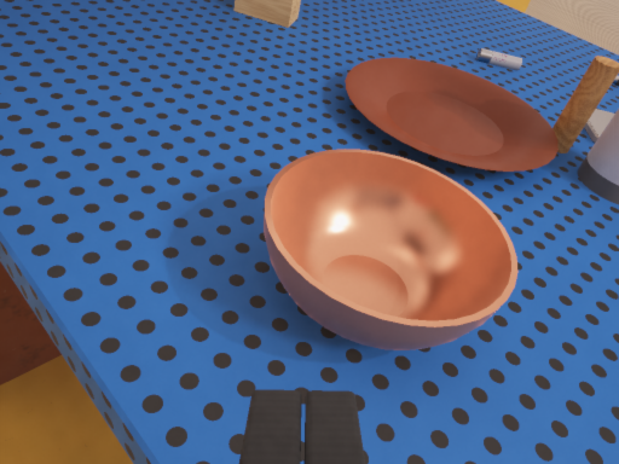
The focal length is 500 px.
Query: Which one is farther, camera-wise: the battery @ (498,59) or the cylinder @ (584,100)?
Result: It would be the battery.
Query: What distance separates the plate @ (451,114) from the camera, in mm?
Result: 453 millimeters or so.
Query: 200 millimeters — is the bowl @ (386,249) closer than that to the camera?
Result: No.
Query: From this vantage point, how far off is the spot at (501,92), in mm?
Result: Maybe 483 millimeters.
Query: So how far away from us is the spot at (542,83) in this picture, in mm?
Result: I'd estimate 573 millimeters.
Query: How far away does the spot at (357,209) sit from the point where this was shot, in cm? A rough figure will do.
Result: Depth: 29 centimeters.
